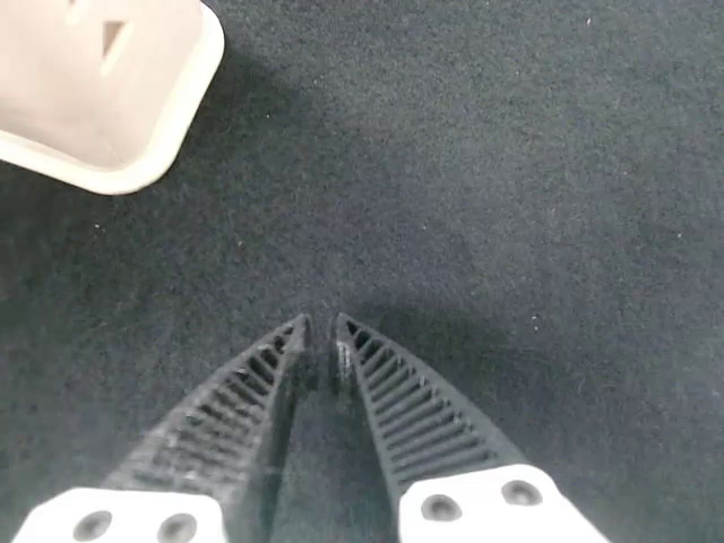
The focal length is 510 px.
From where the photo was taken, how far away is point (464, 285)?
0.143 m

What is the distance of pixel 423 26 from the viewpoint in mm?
163

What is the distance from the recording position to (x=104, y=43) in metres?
0.105

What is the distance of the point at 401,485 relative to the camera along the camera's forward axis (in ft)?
0.266

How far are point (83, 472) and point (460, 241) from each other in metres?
0.114

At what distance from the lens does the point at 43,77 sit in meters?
0.098

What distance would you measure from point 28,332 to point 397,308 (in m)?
0.097

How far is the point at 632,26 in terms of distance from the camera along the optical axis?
168 millimetres

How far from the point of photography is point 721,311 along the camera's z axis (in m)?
0.145

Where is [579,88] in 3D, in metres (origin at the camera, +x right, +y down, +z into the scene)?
(0.070, -0.054, 0.161)

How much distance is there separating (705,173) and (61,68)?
17.2cm

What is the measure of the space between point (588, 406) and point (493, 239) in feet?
0.167

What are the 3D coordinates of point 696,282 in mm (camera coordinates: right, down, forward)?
(97, 5, 147)

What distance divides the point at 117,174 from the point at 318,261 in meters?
0.059

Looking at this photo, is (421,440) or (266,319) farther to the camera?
(266,319)

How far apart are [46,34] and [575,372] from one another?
142 mm

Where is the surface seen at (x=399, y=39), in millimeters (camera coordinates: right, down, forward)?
(14, -70, 161)

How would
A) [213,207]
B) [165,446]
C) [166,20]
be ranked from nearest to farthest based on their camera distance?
[165,446], [166,20], [213,207]

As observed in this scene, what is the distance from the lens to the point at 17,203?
0.142 meters

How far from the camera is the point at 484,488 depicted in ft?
0.255

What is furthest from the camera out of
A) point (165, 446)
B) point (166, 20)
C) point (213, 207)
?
point (213, 207)

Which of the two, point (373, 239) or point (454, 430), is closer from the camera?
point (454, 430)
